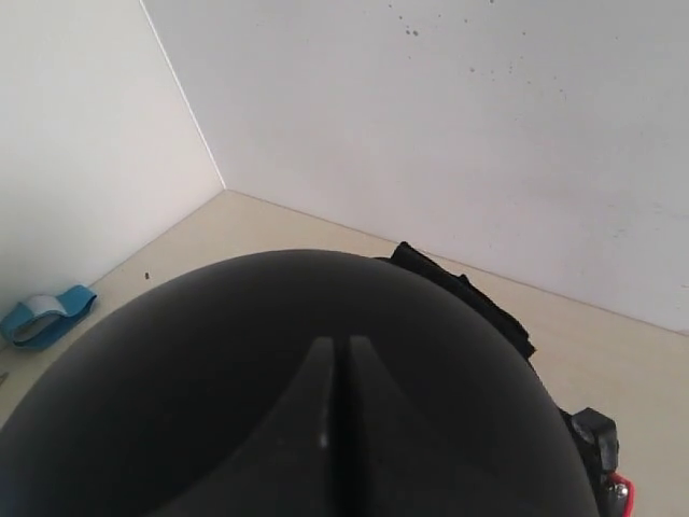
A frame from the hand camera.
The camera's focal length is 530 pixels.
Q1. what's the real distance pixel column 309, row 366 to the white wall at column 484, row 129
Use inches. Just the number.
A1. 19.3

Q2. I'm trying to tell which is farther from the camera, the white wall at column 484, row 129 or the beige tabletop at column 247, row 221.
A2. beige tabletop

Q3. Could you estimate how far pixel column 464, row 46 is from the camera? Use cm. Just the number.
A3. 50.5

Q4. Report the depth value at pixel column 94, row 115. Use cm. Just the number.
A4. 73.3

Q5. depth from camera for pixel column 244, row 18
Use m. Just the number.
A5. 0.648

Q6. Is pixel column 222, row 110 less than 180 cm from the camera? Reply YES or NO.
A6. YES

